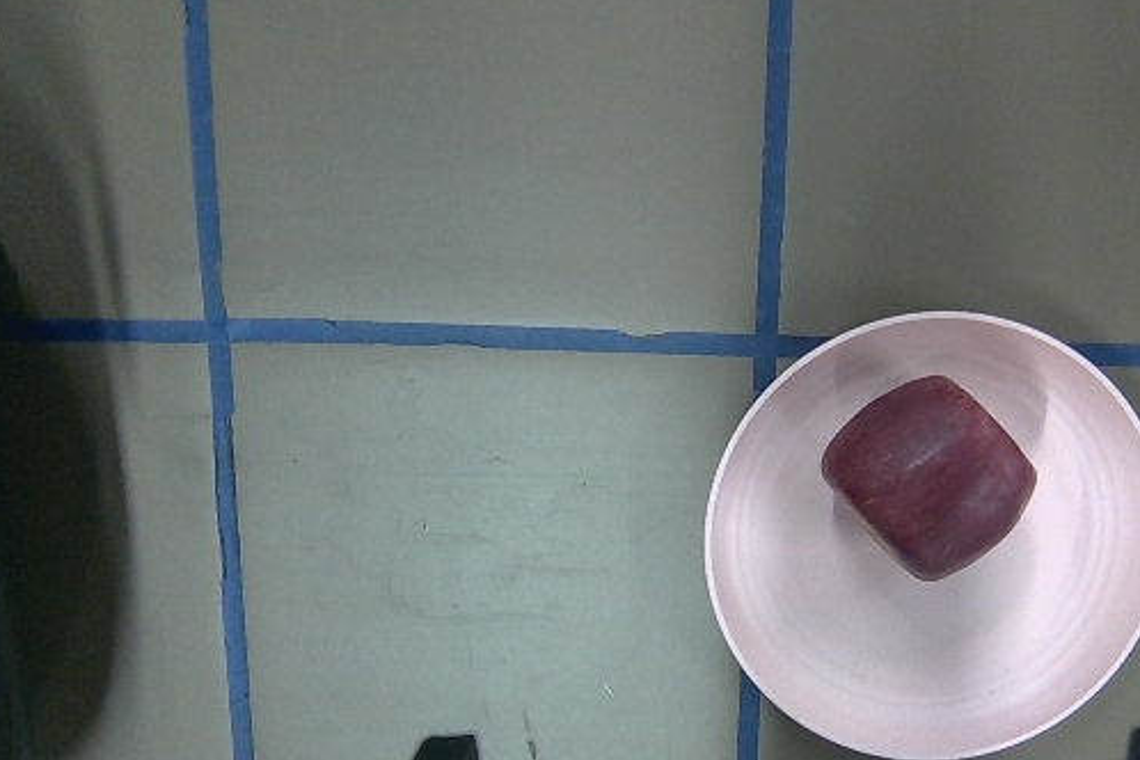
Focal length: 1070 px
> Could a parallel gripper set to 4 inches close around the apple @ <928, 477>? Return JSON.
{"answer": true}
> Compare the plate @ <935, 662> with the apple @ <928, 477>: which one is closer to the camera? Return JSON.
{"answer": "apple"}
